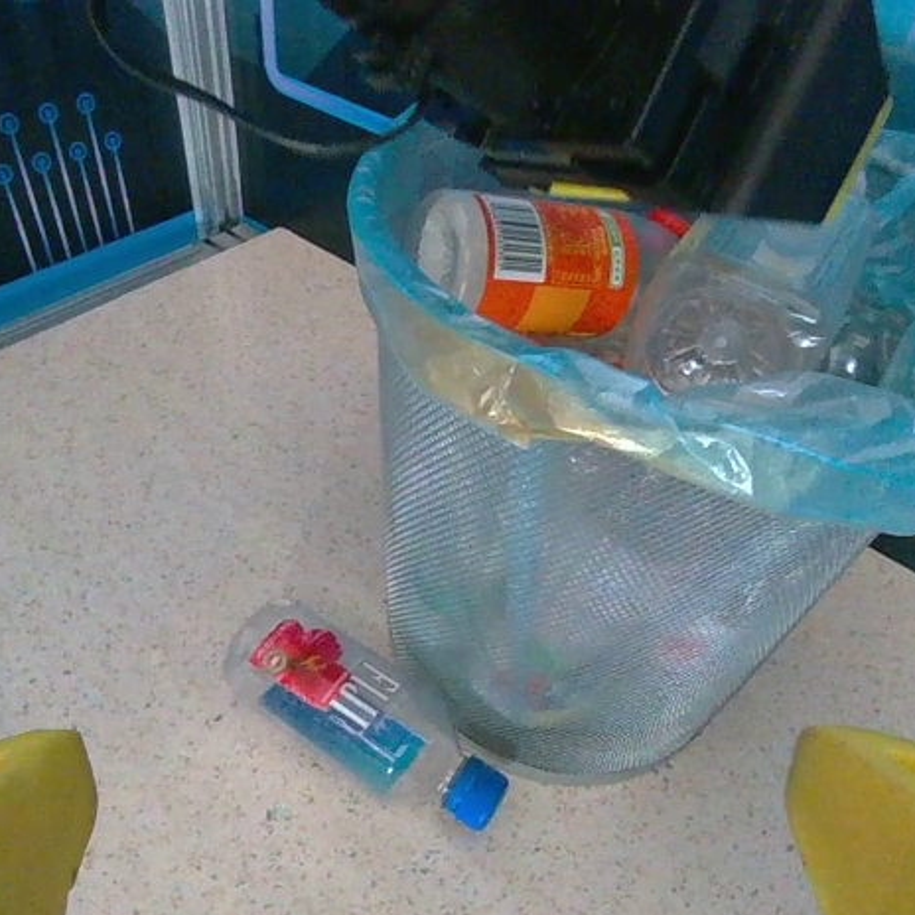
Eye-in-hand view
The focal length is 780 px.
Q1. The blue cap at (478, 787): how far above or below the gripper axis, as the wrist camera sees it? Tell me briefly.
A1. You need 23.1cm down.

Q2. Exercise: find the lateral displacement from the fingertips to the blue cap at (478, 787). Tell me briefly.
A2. Best guess: 2.3cm right.

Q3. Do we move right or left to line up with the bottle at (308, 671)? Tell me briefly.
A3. I'm going with left.

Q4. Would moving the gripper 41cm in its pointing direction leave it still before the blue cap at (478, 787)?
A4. Nope

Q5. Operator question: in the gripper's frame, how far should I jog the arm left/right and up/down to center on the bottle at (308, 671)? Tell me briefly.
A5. It's 6.3cm left and 19.1cm down in the gripper's frame.

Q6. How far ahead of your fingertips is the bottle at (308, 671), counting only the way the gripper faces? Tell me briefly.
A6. Still 24.5cm.

